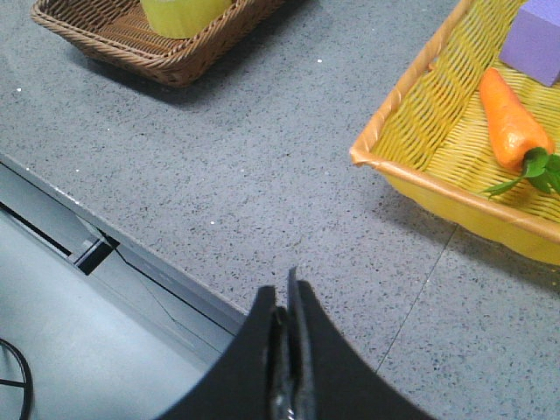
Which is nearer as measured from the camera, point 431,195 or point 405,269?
point 431,195

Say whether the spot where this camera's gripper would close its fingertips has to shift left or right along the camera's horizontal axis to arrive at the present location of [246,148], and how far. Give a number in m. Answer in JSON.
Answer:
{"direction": "left", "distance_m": 0.034}

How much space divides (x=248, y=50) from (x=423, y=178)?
32.8 centimetres

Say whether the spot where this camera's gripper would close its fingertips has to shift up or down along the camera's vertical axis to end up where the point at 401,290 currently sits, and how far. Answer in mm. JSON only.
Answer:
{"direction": "down", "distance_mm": 35}

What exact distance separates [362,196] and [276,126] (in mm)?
124

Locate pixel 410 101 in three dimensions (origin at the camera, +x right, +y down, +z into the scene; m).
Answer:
(0.108, -0.080, 0.351)

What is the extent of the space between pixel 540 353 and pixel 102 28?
59.2cm

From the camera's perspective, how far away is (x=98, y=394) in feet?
3.88

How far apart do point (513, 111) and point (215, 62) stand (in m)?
0.33

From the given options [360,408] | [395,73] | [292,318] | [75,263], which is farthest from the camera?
[75,263]

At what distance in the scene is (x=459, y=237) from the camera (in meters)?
0.34

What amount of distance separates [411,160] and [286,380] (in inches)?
11.25

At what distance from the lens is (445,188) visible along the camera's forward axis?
0.892 feet

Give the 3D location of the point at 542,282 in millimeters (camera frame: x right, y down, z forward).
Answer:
(191, 59, 314)

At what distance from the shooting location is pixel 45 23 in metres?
0.49

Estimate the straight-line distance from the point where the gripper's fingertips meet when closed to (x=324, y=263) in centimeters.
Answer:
23.0

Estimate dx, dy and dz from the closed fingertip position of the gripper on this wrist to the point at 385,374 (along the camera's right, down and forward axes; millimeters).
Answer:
(69, 84, 172)

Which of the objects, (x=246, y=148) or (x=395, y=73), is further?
(x=395, y=73)

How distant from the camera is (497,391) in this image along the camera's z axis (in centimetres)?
27.5

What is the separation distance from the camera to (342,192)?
0.38 metres

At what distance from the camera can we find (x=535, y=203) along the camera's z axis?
1.094ft

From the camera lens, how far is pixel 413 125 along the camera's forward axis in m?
0.35

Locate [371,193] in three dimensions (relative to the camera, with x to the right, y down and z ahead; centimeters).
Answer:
(8.3, -0.5, 37.8)

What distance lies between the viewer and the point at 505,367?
0.928 feet

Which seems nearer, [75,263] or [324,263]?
[324,263]

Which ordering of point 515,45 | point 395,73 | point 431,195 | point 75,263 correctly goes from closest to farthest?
point 431,195
point 515,45
point 395,73
point 75,263

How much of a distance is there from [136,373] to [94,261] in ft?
2.37
